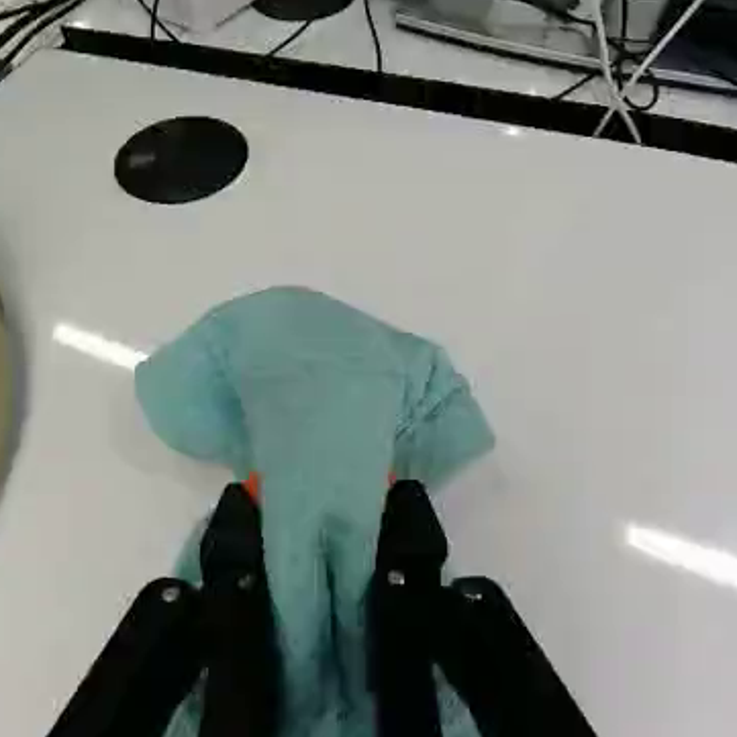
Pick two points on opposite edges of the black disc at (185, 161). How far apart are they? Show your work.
Physical size: about 8.6 cm
Edges: (115, 161), (246, 161)
Size in the image = 246 - 115 = 131 px
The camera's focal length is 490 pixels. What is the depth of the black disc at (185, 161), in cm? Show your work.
Depth = focal length * physical size / size in the image = 490 * 8.6 / 131 = 32.2 cm
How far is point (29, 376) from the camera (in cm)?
23.8
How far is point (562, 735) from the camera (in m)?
0.091
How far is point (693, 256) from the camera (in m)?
0.258
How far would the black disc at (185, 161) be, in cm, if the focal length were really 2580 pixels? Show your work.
Depth = focal length * physical size / size in the image = 2580 * 8.6 / 131 = 169.4 cm
